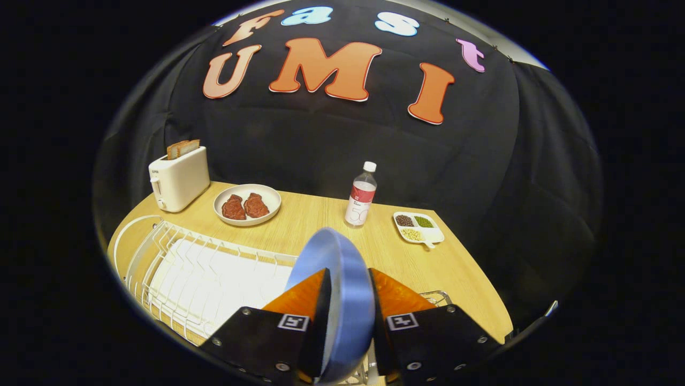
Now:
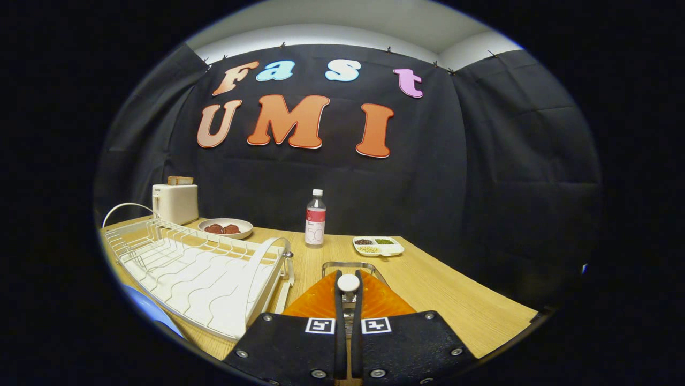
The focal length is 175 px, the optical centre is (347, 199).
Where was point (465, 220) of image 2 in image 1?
[493, 206]
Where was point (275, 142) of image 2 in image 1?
[307, 90]
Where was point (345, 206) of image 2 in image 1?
[387, 172]
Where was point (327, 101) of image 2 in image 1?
[379, 50]
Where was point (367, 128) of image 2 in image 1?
[424, 89]
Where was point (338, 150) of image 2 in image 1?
[387, 107]
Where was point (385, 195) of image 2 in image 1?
[429, 166]
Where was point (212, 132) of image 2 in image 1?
[221, 81]
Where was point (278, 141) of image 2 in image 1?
[311, 89]
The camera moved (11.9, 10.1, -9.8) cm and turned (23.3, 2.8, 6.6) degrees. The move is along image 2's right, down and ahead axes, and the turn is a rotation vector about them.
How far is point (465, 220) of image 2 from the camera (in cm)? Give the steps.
Match in image 1: (493, 206)
Lens distortion: too large to triangulate
Depth by eye ≈ 72.3 cm
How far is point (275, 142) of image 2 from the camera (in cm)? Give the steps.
Match in image 1: (307, 90)
Lens distortion: too large to triangulate
Depth by eye ≈ 68.6 cm
